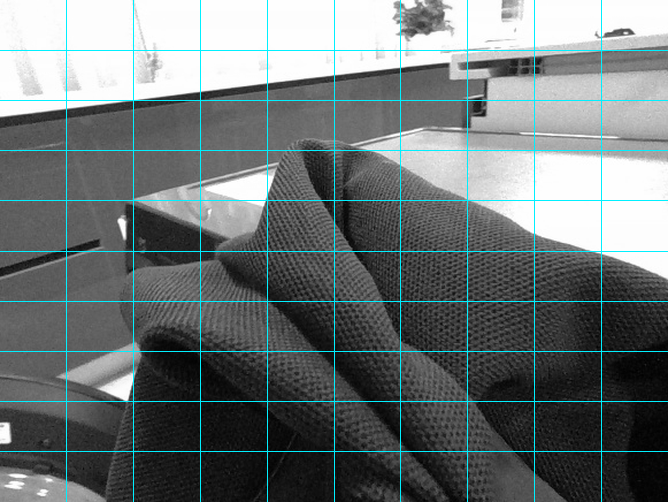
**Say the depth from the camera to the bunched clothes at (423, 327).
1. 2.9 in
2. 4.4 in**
1.

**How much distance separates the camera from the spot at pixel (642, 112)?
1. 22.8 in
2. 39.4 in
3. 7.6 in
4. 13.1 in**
1.

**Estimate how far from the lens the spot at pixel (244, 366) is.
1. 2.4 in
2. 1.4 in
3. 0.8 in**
1.

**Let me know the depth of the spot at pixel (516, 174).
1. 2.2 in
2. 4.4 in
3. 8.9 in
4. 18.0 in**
4.

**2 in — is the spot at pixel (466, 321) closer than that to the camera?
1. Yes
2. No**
2.

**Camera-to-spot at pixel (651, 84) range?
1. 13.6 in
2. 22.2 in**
2.

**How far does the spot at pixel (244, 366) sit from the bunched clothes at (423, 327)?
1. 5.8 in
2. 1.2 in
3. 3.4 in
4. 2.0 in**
2.

